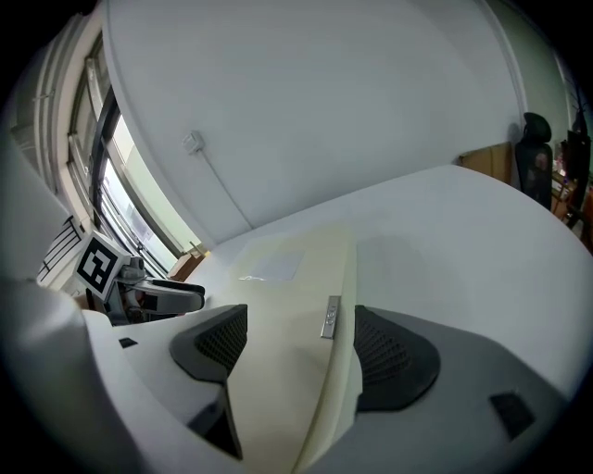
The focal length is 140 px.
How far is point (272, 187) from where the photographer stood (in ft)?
1.870

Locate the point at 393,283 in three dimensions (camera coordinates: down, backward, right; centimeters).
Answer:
(6.3, -16.2, 12.9)

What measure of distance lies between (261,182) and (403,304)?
0.598m

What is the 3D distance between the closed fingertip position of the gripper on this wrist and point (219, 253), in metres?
0.677

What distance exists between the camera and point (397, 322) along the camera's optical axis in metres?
0.054

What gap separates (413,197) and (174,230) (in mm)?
1818

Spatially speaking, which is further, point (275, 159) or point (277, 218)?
point (277, 218)

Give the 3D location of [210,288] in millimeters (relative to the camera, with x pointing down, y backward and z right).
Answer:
(176, -417, -295)

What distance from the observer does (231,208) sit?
650 millimetres

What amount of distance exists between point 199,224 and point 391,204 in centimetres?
89.7

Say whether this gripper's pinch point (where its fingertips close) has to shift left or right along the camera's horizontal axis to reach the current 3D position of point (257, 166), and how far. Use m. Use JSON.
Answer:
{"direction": "left", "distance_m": 0.157}

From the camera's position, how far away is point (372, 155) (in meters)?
0.456

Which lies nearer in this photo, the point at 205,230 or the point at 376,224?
the point at 376,224

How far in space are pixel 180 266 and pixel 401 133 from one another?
1317 millimetres

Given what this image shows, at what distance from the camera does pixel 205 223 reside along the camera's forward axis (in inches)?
28.26

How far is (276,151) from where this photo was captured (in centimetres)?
48.7

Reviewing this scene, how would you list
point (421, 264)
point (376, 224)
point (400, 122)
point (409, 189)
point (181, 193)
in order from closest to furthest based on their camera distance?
point (421, 264)
point (376, 224)
point (409, 189)
point (400, 122)
point (181, 193)

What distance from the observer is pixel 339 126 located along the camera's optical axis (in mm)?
414

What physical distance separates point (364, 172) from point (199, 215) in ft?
2.789

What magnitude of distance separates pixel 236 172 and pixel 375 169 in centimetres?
57.8

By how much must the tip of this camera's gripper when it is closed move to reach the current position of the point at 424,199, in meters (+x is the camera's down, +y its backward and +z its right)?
(-0.135, -0.133, 0.288)

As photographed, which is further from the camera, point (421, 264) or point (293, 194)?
point (293, 194)

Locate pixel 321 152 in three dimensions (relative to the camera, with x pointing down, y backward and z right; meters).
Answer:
(-0.318, -0.474, 0.093)

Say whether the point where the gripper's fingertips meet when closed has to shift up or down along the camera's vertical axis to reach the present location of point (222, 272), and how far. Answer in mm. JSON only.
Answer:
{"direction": "down", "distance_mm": 77}

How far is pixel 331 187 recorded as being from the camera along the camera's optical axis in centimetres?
54.3

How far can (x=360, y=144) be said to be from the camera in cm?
44.0

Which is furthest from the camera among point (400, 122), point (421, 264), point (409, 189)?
point (400, 122)
